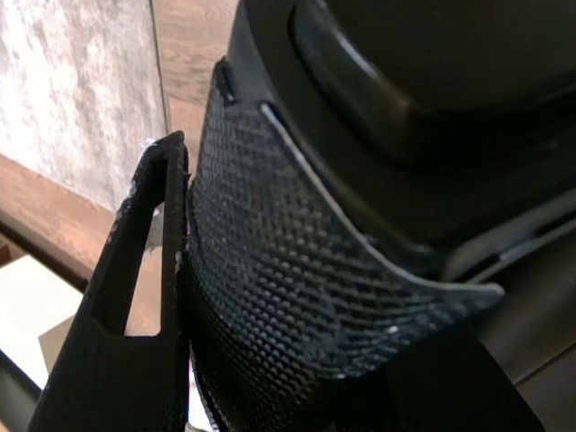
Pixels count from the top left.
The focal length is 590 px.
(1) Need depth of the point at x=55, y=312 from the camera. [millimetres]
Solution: Looks like 2570 mm.
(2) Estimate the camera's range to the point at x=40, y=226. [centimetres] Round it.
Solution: About 292 cm.
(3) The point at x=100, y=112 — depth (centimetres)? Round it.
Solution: The depth is 212 cm.
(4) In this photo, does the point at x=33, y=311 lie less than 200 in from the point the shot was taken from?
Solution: yes
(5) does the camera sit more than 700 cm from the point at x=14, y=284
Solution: no
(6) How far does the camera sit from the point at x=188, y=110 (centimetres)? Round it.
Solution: Roughly 181 cm.
